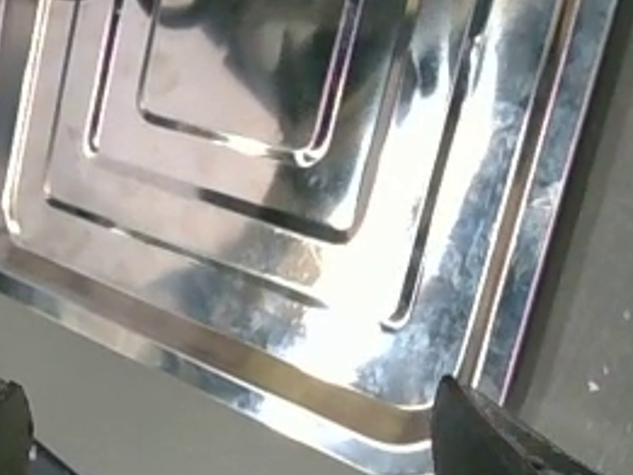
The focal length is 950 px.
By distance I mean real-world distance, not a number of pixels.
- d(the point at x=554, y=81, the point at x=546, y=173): 26 mm
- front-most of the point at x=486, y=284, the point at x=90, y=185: the point at x=486, y=284
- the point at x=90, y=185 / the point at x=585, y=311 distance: 203 mm
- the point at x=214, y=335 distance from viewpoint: 342 mm
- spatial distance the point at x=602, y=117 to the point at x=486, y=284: 57 mm
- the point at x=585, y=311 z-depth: 270 mm
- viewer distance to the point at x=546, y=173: 270 mm
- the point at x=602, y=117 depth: 268 mm
